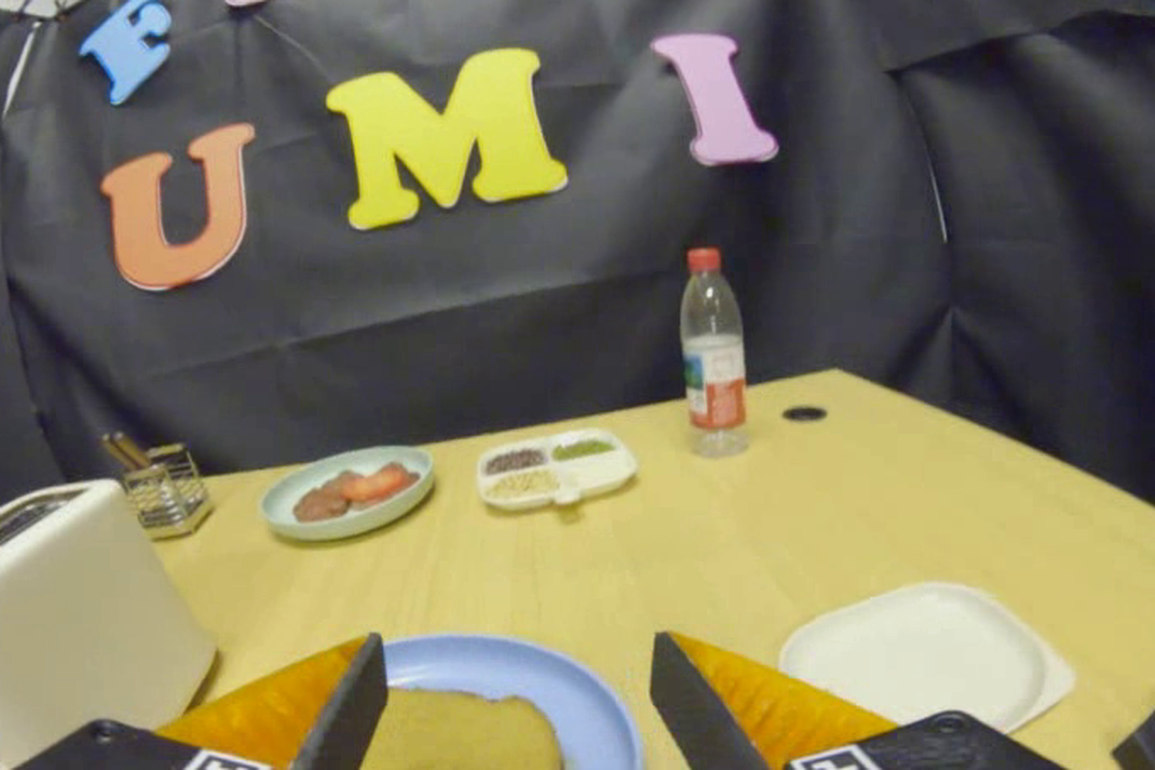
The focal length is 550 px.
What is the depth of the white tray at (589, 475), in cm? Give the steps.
True span ~ 17.2 cm
Edges: (477, 486), (633, 454)
Span in pixels = sqrt((633 - 477)**2 + (486 - 454)**2) = 159 px
Distance = focal length * true span / span in pixels = 550 * 17.2 / 159 = 59.5 cm
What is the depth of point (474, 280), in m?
0.842
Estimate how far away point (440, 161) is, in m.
0.798
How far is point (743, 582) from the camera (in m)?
0.346
